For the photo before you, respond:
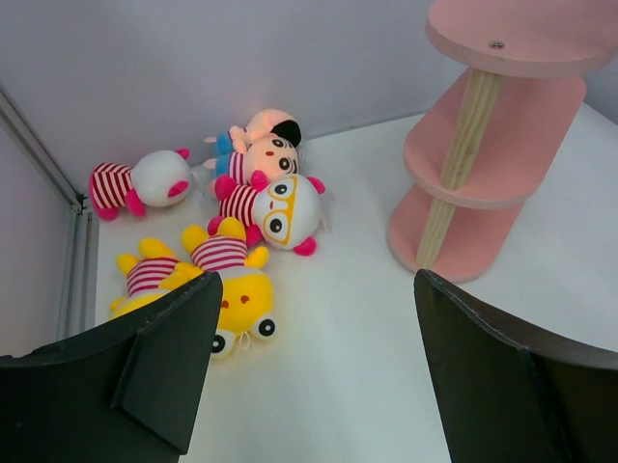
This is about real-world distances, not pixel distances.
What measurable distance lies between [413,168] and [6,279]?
576mm

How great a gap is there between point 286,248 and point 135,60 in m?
0.41

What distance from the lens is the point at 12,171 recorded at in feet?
1.99

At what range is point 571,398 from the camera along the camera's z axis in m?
0.06

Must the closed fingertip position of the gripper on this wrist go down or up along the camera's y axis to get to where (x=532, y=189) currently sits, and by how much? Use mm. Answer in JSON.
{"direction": "up", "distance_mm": 70}

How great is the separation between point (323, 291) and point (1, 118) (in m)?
0.60

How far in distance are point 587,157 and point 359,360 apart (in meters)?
0.64

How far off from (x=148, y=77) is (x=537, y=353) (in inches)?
29.18

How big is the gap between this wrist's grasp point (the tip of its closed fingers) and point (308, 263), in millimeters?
477

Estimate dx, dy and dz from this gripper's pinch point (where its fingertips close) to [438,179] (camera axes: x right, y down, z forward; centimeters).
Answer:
(15.2, -8.3, 31.1)

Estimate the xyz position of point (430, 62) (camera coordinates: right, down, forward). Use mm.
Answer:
(251, -367, 809)

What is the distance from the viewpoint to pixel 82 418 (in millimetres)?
64

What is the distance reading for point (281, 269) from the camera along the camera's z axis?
61.9 centimetres

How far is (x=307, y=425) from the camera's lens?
46.8cm

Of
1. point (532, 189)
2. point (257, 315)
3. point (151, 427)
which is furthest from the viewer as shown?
point (257, 315)

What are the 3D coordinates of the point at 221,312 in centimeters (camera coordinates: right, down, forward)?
(-12.0, 10.4, 49.0)

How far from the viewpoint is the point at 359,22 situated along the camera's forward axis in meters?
0.70

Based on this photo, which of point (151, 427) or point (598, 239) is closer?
point (151, 427)

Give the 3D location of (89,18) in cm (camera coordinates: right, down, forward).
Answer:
(-34.5, -32.7, 57.2)

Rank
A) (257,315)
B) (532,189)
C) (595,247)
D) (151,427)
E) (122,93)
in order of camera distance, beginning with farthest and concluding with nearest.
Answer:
(122,93) → (595,247) → (257,315) → (532,189) → (151,427)

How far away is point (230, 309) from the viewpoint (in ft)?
1.61

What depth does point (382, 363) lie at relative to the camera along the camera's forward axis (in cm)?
51.4

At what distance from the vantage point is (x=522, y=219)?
0.66 meters

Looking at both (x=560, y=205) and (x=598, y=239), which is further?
(x=560, y=205)

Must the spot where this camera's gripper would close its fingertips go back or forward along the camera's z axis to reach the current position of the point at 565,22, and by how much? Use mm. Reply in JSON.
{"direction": "forward", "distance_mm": 205}

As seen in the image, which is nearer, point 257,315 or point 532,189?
point 532,189

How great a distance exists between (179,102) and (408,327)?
0.57m
